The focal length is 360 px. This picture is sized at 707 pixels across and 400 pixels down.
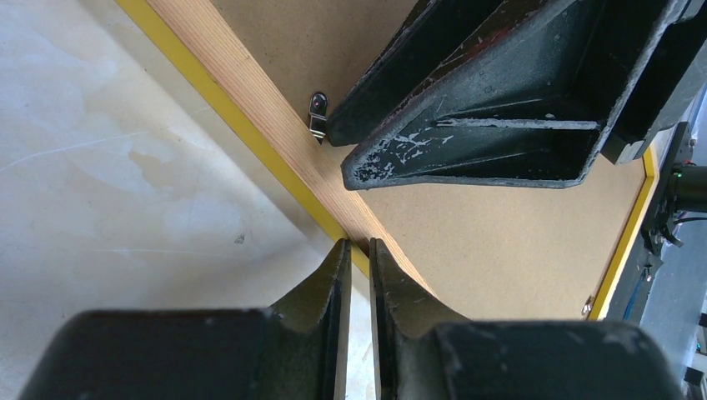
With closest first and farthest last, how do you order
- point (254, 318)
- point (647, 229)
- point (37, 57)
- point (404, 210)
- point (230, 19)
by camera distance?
point (254, 318)
point (37, 57)
point (230, 19)
point (404, 210)
point (647, 229)

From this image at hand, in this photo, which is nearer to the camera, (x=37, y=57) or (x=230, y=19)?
(x=37, y=57)

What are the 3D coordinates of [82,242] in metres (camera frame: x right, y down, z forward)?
(-0.082, 0.013, 0.106)

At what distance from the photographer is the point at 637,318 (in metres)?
0.467

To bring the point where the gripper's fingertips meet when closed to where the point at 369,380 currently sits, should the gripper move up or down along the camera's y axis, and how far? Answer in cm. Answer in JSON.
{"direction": "down", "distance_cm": 7.4}

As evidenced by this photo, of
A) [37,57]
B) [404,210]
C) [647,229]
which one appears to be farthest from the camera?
[647,229]

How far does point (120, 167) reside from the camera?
0.360ft

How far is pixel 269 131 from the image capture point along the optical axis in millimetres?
122

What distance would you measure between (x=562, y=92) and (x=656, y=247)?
498mm

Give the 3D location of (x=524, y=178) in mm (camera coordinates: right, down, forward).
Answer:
(56, -7, 122)

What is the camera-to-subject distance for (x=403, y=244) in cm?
18.1

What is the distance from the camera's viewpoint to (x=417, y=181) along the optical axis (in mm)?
124

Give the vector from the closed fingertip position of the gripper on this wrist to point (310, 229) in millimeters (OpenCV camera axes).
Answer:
(-21, -7, 5)

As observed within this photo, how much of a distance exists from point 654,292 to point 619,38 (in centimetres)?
56.9

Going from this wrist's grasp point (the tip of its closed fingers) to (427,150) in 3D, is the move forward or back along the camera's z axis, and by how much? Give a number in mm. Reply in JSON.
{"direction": "back", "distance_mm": 33}

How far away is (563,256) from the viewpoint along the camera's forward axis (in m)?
0.297

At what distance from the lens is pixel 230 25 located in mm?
119

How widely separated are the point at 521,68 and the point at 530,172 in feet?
0.123

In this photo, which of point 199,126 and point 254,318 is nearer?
point 254,318

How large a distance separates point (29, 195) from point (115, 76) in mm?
41

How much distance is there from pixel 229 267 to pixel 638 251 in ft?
1.664

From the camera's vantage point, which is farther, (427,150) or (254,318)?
(427,150)

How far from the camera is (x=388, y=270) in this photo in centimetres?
10.5

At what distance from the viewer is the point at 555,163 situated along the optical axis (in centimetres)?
12.4

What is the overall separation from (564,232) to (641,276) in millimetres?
270

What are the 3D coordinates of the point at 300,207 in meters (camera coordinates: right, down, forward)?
(-0.024, 0.003, 0.150)

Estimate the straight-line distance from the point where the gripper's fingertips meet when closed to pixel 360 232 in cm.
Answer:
0.7
